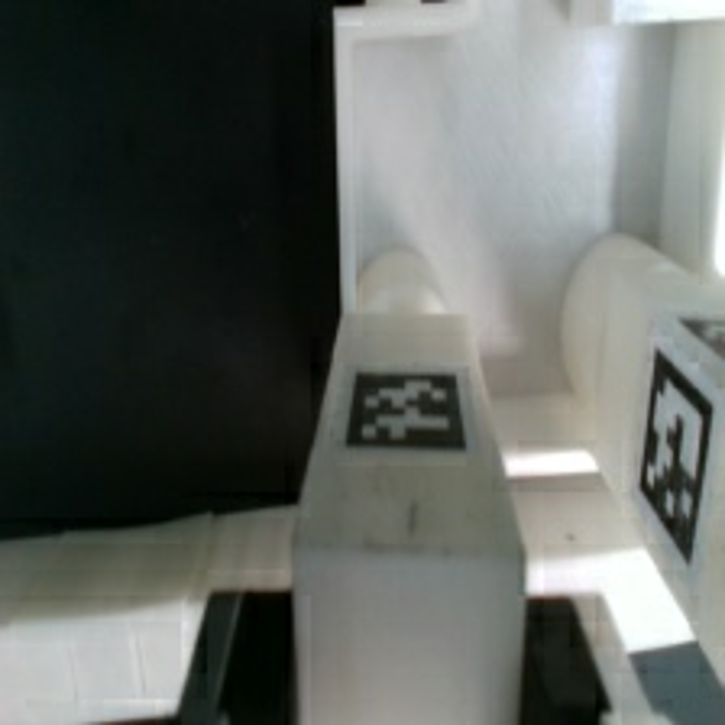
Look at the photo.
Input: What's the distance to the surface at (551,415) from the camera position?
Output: approx. 15.8cm
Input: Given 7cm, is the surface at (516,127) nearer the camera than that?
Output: no
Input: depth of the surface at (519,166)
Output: approx. 15.5cm
